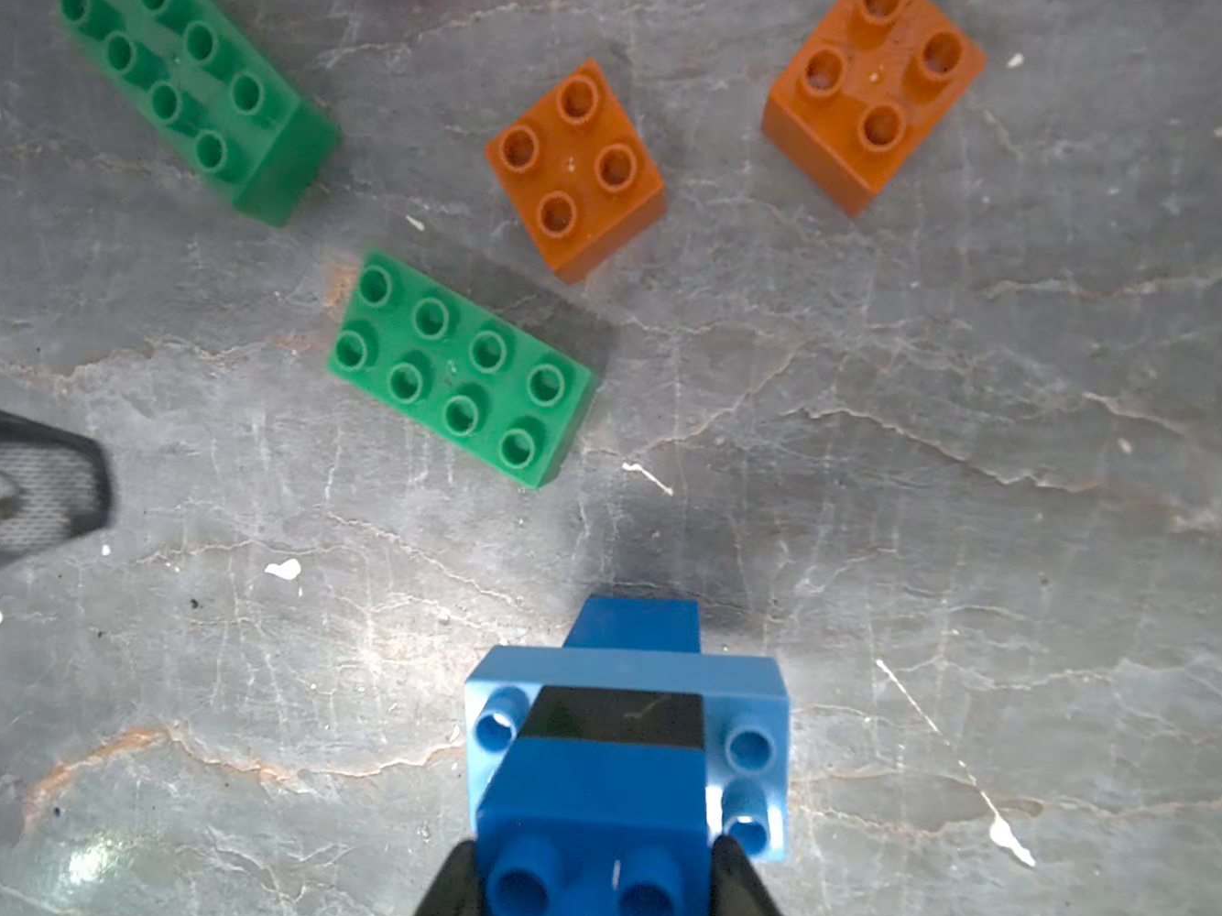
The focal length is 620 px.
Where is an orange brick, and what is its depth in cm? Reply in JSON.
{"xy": [884, 66], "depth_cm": 12.9}
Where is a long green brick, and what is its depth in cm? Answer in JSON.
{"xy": [164, 43], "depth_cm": 15.4}
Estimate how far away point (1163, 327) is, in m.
0.144
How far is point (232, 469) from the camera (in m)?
0.190
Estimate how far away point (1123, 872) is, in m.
0.164
